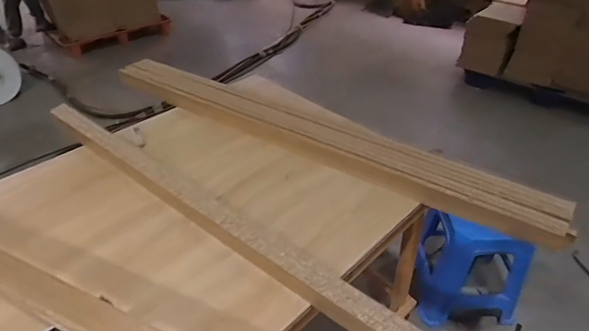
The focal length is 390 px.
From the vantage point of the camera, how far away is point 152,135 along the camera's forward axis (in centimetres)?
115.0

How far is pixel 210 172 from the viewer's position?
3.353 ft

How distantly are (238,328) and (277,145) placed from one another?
49.5 cm

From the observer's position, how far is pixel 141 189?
97.9cm

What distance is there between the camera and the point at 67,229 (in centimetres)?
90.0

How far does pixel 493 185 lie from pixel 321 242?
40.9 cm

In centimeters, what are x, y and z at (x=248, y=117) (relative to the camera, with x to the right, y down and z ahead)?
(-13.2, -13.8, 114.8)

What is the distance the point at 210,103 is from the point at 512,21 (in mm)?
2199

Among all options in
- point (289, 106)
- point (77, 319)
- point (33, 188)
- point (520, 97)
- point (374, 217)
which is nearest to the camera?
point (77, 319)

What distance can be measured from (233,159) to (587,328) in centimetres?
147.5

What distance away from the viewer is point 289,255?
742mm

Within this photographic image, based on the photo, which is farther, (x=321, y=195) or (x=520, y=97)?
(x=520, y=97)

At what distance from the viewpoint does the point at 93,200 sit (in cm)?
96.6

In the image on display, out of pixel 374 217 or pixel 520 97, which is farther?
pixel 520 97

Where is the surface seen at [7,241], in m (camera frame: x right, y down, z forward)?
(-0.608, 0.162, 0.858)

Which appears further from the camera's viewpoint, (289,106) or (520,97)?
(520,97)

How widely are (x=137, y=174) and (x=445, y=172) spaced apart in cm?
73.3

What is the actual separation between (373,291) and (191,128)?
102.9 centimetres

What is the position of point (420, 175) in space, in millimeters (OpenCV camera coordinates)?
(296, 24, 914)

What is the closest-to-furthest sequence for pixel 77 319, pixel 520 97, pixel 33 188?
pixel 77 319, pixel 33 188, pixel 520 97

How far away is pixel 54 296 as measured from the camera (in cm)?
56.8

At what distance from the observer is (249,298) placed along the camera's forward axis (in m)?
0.738

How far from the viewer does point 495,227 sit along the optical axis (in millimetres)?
838
